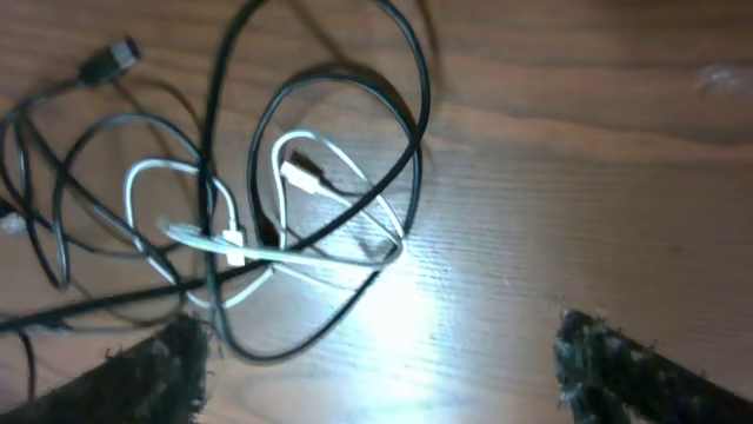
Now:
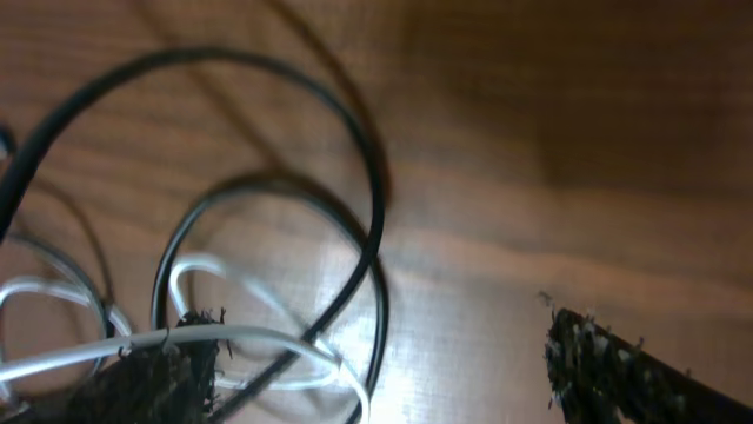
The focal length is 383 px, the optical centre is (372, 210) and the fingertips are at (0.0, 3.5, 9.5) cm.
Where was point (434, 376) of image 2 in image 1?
[454, 215]
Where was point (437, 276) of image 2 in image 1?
[458, 138]
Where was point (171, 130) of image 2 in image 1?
[256, 34]
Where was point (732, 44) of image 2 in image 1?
out of view
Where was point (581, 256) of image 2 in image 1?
[564, 119]
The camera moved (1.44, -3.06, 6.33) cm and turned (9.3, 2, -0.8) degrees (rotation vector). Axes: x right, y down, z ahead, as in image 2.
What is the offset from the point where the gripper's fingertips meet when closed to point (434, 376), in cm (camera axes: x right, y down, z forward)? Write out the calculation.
In image 1: (454, 215)
Lens distortion: small
Without the rotation = (454, 215) rotated by (-9.3, -2, 0.8) degrees = (441, 279)
Shift in y = 279 - 376 = -97 px
Pixels from centre = 279 - 210 = 69 px
Depth = (focal length · move down - pixels from centre · move ahead) / shift = (383 · (-3.06) - 69 · 6.33) / (-97) = (-1171.98 - 436.77) / (-97) = -1608.75 / (-97) = 16.6 cm
Right of the camera = (x - centre x) · depth / focal length = (434 - 372) · 16.6 / 383 = 2.7 cm
Down from the camera = (y - centre y) · depth / focal length = (376 - 210) · 16.6 / 383 = 7.2 cm
From the fingertips = (right, down, depth) - fingertips = (2.7, 7.2, 16.6) - (0.0, 3.5, 9.5) = (2.7, 3.7, 7.1) cm
If I closed now, would that point be between the fingertips? no
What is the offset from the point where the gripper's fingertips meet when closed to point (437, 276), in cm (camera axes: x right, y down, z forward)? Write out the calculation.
In image 1: (458, 138)
Lens distortion: small
Without the rotation = (458, 138) rotated by (-9.3, -2, 0.8) degrees = (443, 202)
Shift in y = 202 - 276 = -74 px
Pixels from centre = 202 - 210 = -8 px
Depth = (focal length · move down - pixels from centre · move ahead) / shift = (383 · (-3.06) - (-8) · 6.33) / (-74) = (-1171.98 - (-50.64)) / (-74) = -1121.34 / (-74) = 15.2 cm
Right of the camera = (x - centre x) · depth / focal length = (437 - 372) · 15.2 / 383 = 2.6 cm
Down from the camera = (y - centre y) · depth / focal length = (276 - 210) · 15.2 / 383 = 2.6 cm
From the fingertips = (right, down, depth) - fingertips = (2.6, 2.6, 15.2) - (0.0, 3.5, 9.5) = (2.6, -0.9, 5.7) cm
If I closed now, would that point be between the fingertips? no
